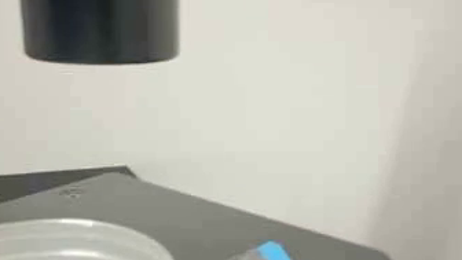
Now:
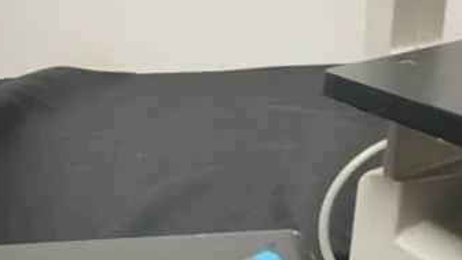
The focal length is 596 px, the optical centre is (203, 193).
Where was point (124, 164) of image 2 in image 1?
out of view
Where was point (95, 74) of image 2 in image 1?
out of view
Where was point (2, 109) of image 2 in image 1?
out of view
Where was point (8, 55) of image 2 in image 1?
out of view
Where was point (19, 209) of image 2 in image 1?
out of view
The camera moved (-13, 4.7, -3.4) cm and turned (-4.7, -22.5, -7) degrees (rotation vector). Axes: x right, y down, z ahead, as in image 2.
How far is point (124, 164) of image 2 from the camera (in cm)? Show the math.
Match in image 1: out of view, so can't triangulate
Estimated depth ≈ 66.3 cm
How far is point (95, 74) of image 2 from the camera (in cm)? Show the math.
Match in image 1: out of view, so can't triangulate
Estimated depth ≈ 100.1 cm
